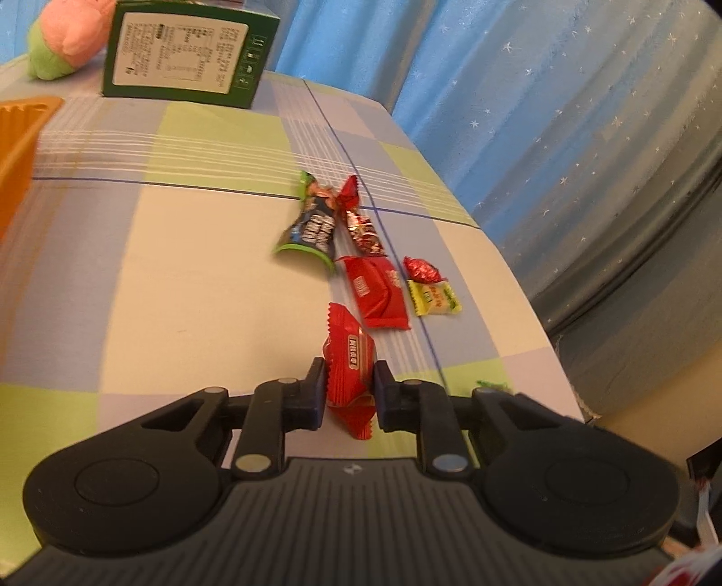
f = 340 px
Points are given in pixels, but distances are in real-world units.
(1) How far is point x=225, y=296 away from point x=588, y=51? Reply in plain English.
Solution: That's roughly 36.4 inches.
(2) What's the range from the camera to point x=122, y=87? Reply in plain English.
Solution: Close to 11.0 inches.
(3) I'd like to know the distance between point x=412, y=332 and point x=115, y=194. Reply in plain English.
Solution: That's roughly 10.1 inches.
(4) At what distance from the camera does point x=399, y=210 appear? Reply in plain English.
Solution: Looks like 13.9 inches.
